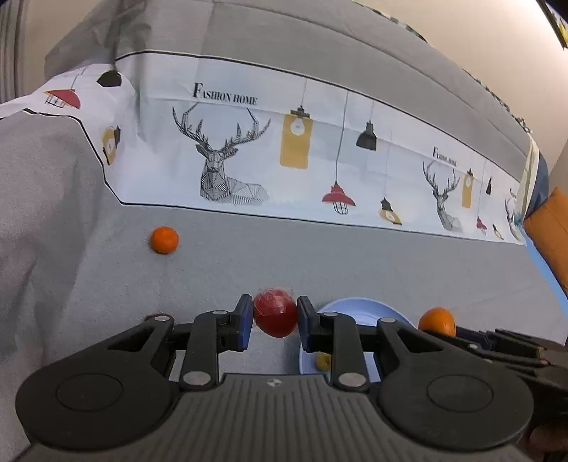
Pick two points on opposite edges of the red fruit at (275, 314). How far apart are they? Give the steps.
Real size ≈ 2.8 cm
Edge pixels: (275, 288), (275, 337)
Size in pixels = 337 − 288 = 49 px
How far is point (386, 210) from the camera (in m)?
0.568
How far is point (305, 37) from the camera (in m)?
0.418
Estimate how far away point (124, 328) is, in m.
0.240
